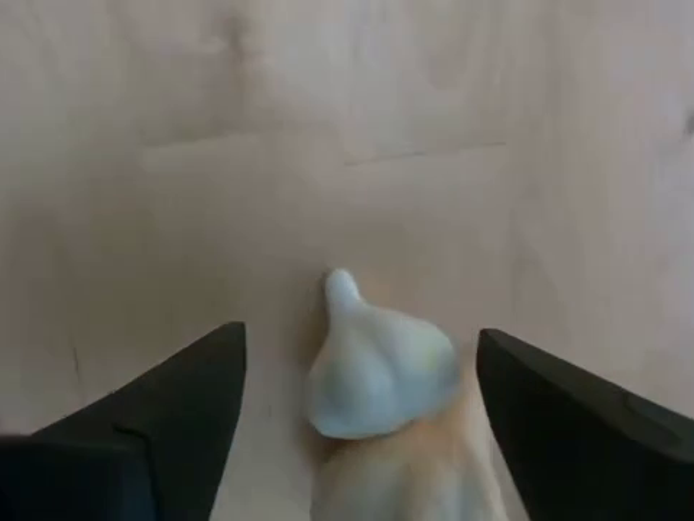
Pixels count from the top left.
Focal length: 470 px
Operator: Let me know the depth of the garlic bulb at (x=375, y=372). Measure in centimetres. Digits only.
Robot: 10.0
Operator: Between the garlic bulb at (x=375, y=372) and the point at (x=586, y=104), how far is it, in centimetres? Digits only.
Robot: 9.4
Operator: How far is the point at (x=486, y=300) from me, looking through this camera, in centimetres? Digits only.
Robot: 13.6
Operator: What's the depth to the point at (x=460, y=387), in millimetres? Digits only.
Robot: 118
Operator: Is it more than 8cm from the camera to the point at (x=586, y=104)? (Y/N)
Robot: Y.
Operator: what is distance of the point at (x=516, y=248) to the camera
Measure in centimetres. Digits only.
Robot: 13.5
